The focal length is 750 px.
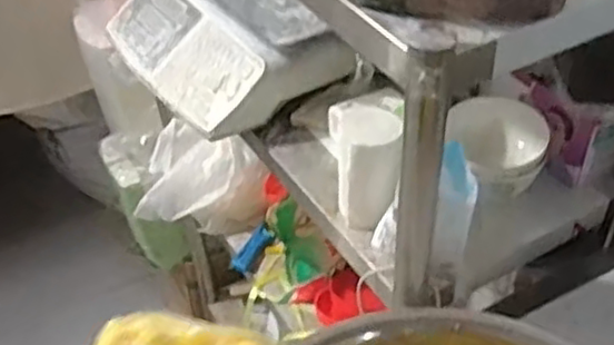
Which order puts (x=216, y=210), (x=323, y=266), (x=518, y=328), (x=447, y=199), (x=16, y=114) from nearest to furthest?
(x=518, y=328), (x=447, y=199), (x=323, y=266), (x=216, y=210), (x=16, y=114)

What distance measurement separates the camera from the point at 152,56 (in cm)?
109.4

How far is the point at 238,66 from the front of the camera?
3.275 ft

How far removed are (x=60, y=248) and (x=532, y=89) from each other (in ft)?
4.86

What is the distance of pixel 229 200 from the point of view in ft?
4.45

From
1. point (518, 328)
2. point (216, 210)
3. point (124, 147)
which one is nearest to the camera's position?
point (518, 328)

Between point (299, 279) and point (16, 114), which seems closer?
point (299, 279)

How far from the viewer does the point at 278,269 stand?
130.8cm

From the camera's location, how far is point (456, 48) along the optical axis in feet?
1.94

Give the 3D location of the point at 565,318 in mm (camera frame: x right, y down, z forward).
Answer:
(283, 160, 798)

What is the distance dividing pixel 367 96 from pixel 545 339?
455mm

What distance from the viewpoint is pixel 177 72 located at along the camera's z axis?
105.4 cm

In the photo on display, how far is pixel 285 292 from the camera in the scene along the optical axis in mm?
1271

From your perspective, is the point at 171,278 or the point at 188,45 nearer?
the point at 188,45

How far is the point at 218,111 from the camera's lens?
38.48 inches

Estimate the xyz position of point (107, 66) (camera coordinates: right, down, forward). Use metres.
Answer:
(-0.407, -0.216, 1.595)

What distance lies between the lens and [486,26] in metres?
0.62

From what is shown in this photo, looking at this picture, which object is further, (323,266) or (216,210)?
(216,210)

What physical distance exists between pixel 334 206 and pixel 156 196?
54.9cm

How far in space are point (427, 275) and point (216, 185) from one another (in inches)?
25.70

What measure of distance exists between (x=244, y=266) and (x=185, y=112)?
1.290 ft

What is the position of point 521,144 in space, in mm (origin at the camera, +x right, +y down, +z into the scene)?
(258, -34, 892)

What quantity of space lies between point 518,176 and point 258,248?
597 mm
